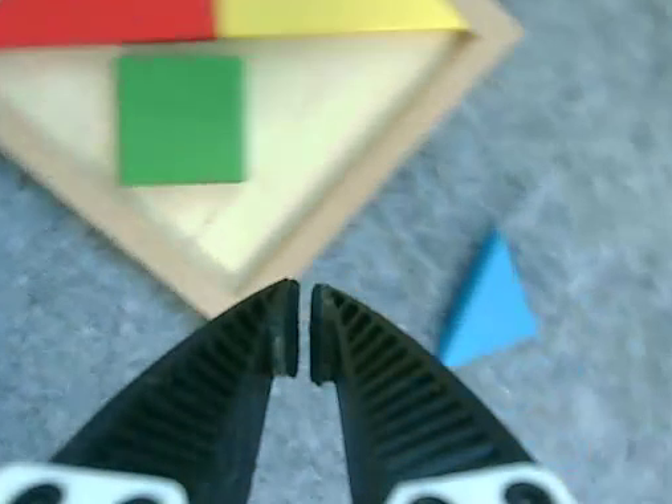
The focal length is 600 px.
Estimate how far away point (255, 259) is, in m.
0.179
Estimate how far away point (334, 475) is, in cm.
19.2
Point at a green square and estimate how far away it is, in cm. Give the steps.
Position in the image: (180, 125)
Opposite edges: (180, 56), (182, 184)
Apparent size = √((182 - 180)² + (184 - 56)²) = 128 px
Actual size ≈ 3.5 cm
Depth = focal length · actual size / apparent size = 600 · 3.5 / 128 = 16.4 cm
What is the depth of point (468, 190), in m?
0.182
